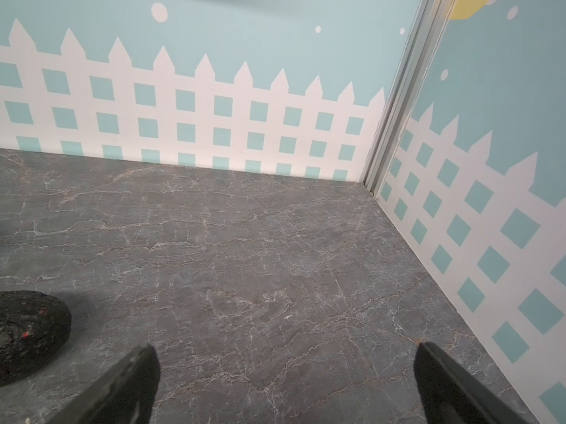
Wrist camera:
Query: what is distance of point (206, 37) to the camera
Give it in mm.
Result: 399 mm
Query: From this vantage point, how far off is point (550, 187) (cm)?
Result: 26.1 cm
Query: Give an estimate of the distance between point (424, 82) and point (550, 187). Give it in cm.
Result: 26.2 cm
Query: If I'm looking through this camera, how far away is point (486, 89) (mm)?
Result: 335 mm
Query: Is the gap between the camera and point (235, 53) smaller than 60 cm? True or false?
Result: true
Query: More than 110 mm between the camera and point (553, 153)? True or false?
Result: true
